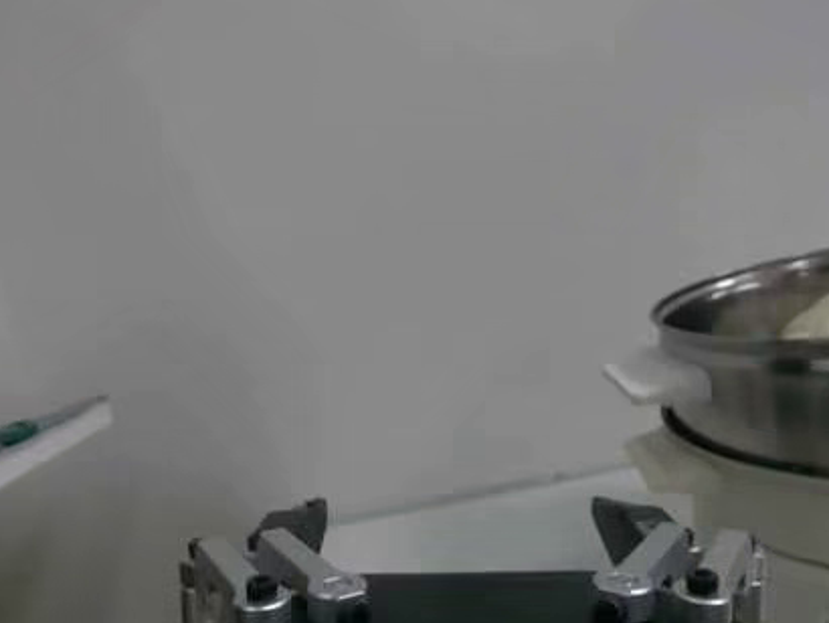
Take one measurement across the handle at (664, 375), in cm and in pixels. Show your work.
Actual size: about 6.3 cm
Opposite edges: (607, 375), (706, 375)
Size in the image = 706 - 607 = 99 px
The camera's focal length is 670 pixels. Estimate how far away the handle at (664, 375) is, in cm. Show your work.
Distance = focal length * actual size / size in the image = 670 * 6.3 / 99 = 42.6 cm
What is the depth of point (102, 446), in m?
0.72
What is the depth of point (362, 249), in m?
0.69
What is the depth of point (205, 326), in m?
0.70
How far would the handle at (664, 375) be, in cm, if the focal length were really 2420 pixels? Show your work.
Distance = focal length * actual size / size in the image = 2420 * 6.3 / 99 = 154.0 cm
